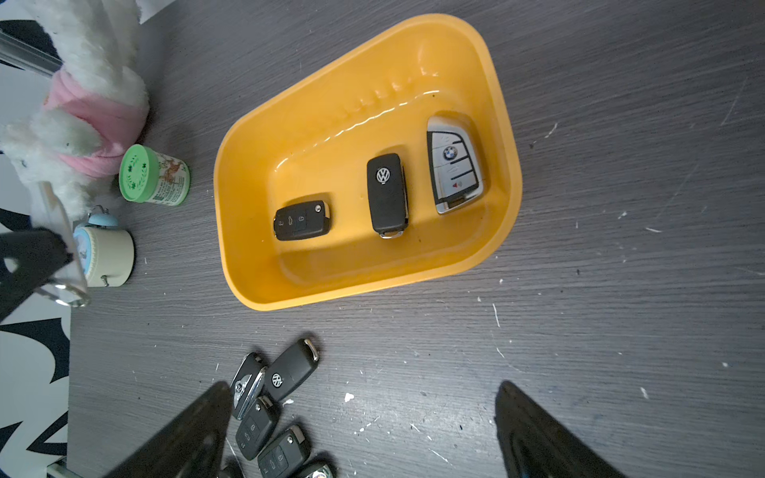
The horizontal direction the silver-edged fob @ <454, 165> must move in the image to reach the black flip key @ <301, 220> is left.
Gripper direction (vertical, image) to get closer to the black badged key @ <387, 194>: up.
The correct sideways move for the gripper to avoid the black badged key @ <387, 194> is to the left.
